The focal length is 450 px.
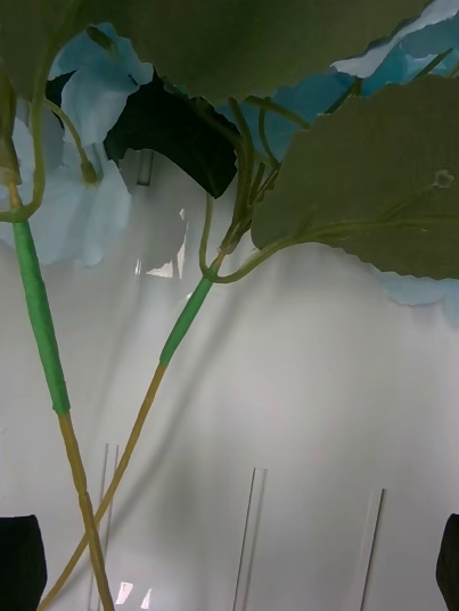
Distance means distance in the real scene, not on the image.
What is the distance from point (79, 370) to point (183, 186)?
8.5 centimetres

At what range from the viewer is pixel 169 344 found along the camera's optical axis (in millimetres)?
178

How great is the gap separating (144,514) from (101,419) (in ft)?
0.141

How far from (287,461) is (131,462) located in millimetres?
63

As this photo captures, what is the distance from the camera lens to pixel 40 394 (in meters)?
0.185

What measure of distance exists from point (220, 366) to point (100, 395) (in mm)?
50

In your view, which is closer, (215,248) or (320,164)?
(320,164)

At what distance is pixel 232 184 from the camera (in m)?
0.172

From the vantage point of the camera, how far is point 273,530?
6.98 inches

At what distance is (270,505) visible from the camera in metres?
0.177

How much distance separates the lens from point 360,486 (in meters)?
0.173

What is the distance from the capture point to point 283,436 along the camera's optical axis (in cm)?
17.5

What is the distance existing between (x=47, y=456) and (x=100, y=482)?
2.5cm

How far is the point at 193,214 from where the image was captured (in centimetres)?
17.5

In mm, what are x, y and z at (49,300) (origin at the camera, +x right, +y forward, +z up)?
(-73, 183, 2)

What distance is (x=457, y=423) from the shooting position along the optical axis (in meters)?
0.168

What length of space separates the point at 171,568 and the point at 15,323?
119 mm

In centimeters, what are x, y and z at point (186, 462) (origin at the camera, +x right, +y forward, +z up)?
(-1.7, 18.0, -6.3)

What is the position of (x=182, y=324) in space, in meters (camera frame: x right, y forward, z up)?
(-0.018, 0.177, -0.008)
